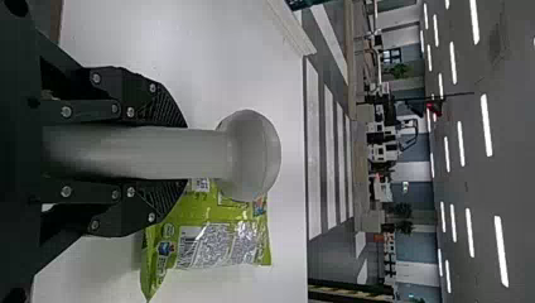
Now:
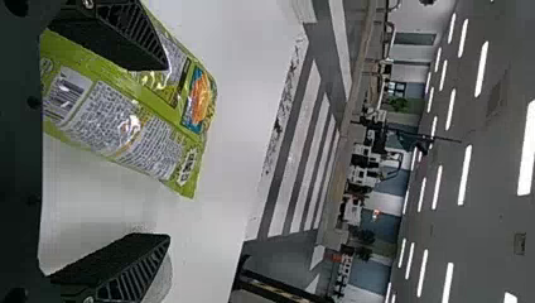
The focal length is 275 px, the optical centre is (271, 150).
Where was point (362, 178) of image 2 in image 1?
[383, 154]
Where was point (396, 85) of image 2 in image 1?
[391, 52]
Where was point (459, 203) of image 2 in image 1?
[489, 155]
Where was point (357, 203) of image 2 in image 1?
[385, 181]
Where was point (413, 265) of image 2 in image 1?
[458, 227]
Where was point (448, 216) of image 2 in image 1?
[480, 169]
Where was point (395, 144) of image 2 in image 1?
[406, 111]
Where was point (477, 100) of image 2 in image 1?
[478, 47]
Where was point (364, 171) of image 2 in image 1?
[382, 147]
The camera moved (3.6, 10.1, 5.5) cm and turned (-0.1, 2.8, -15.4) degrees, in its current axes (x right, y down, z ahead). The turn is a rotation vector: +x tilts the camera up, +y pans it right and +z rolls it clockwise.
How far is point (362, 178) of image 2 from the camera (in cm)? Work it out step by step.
Match in image 1: (383, 154)
Lens distortion: small
Corrected for the turn = (383, 154) rotated by (0.1, -2.8, 15.4) degrees = (363, 181)
Parallax in y = 181 - 178 = 3 px, too small to triangulate
Depth ~ 899.2 cm
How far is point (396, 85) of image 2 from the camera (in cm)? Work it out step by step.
Match in image 1: (391, 52)
Lens distortion: small
Corrected for the turn = (391, 52) rotated by (0.1, -2.8, 15.4) degrees = (397, 86)
Parallax in x = 397 - 396 = 1 px, too small to triangulate
Depth ~ 1374.4 cm
